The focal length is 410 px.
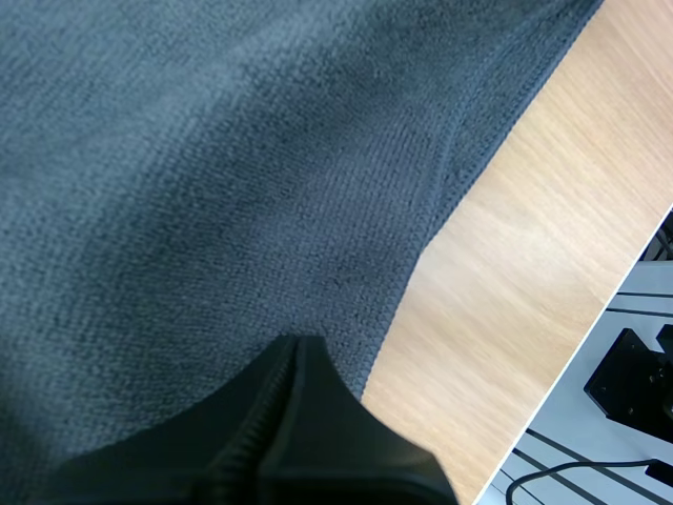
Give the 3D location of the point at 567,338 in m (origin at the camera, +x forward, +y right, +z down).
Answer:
(0.152, 0.084, 0.033)

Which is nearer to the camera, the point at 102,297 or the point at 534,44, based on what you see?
the point at 102,297

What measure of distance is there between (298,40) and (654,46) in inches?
6.24

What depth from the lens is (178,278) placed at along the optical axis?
0.366ft

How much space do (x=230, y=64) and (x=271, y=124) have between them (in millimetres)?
20

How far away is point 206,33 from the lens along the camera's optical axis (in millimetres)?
116

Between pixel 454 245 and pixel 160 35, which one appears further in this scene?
pixel 454 245

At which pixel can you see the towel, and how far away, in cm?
(211, 158), 11.0 cm

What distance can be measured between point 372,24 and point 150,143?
2.95 inches

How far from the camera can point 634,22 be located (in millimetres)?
170

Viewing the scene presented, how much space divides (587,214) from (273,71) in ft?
0.418

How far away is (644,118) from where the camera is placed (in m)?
0.169

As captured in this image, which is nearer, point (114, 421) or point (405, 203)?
point (114, 421)

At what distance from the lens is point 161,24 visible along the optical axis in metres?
0.114

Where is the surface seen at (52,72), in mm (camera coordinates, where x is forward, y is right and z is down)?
(107, -77, -47)

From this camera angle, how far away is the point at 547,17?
0.147m

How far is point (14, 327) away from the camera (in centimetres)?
9.8

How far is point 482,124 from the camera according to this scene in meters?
0.138
